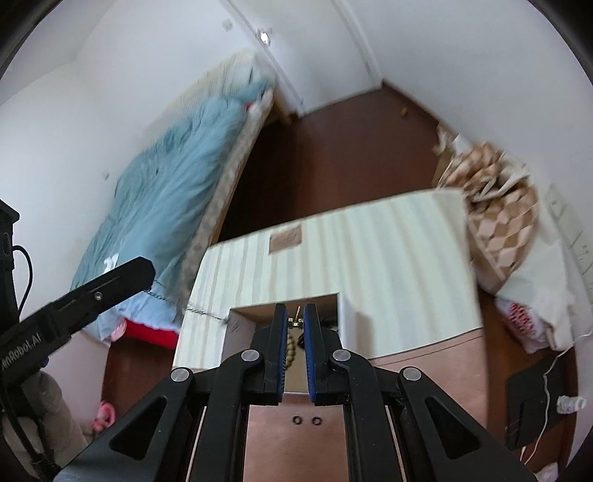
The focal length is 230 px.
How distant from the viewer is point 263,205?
4.684 feet

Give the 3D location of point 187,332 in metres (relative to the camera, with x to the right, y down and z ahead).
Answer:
(-0.243, 0.181, 0.455)

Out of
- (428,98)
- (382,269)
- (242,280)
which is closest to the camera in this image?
(382,269)

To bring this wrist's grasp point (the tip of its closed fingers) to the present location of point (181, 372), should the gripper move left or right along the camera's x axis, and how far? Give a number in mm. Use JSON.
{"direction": "left", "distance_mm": 41}

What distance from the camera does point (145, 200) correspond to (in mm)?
986

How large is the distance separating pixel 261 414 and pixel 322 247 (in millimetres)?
301

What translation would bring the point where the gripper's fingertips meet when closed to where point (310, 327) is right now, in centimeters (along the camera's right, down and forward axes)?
(0.6, -0.3, -3.1)

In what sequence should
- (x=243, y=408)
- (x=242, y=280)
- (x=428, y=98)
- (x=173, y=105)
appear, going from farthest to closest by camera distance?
(x=173, y=105) → (x=428, y=98) → (x=242, y=280) → (x=243, y=408)

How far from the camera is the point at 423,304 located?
268 mm

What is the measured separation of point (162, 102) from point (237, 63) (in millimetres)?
985

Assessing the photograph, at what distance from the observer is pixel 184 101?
1776 mm

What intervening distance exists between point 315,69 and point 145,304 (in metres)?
2.30

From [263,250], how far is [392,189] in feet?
2.65

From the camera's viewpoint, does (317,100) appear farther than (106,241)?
Yes

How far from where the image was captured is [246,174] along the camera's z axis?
1818mm

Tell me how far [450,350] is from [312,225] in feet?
1.09

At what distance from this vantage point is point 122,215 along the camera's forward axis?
4.152 ft

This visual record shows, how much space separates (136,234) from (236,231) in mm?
863

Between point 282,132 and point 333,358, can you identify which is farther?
point 282,132

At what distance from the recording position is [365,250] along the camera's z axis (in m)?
0.36

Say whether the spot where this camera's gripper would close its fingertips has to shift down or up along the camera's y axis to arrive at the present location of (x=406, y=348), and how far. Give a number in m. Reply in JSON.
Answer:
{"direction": "down", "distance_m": 0.087}

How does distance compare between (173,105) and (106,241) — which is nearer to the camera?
(106,241)

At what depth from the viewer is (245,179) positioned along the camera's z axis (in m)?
1.76

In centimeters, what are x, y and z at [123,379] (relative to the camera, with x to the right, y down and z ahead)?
(-125.4, 93.5, 112.7)

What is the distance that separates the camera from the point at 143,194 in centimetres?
124.0

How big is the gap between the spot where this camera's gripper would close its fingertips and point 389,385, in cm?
7.2

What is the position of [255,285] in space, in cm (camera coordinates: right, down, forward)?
(-7.6, 6.4, 43.6)
